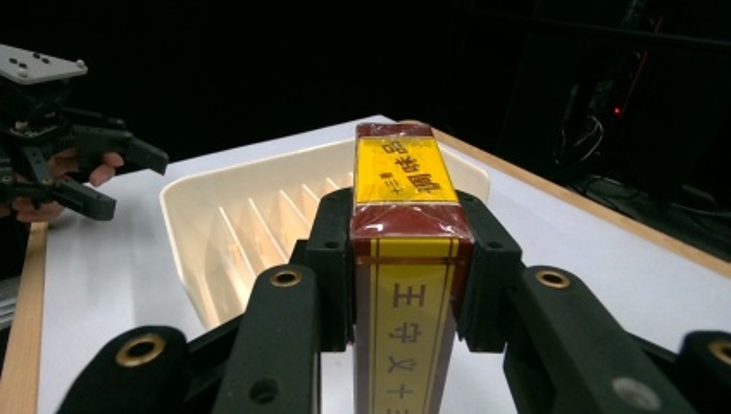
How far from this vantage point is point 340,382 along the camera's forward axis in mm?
245

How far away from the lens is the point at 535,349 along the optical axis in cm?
6.6

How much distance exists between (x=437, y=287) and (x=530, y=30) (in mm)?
1353

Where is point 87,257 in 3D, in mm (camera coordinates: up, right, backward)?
(-48, -260, -348)

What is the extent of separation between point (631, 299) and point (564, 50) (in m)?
1.304

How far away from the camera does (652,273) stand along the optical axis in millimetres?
326

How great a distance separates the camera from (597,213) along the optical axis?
415mm

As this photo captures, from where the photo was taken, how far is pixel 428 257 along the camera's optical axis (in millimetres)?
76

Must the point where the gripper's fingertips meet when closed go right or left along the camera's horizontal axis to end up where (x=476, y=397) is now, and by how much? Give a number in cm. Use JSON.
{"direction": "right", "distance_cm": 6.2}

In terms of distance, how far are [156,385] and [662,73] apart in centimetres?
191.1

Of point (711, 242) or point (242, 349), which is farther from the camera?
point (711, 242)

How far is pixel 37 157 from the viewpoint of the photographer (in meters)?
0.273

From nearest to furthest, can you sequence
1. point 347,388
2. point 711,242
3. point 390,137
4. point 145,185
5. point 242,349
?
point 242,349, point 390,137, point 347,388, point 145,185, point 711,242

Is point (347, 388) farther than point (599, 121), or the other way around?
point (599, 121)

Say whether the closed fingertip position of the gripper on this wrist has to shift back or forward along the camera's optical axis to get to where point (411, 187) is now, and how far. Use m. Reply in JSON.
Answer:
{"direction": "back", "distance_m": 0.025}

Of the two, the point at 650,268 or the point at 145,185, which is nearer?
the point at 650,268

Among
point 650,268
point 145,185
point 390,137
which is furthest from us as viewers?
point 145,185

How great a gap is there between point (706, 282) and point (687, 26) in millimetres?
1579

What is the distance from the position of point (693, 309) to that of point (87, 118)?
535mm

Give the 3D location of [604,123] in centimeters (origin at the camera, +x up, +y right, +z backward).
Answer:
(37.0, 106.2, -165.2)

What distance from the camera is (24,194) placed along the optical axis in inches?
10.71

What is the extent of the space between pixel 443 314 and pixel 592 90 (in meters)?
1.902

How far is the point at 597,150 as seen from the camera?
1.681m

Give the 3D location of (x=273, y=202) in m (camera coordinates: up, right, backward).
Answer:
(0.003, -0.081, -0.333)

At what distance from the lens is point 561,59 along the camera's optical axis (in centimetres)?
134.7

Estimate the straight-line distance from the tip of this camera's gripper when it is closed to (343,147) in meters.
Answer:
0.252

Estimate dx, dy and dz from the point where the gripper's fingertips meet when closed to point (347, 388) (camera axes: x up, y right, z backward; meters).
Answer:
(-0.111, -0.020, -0.129)
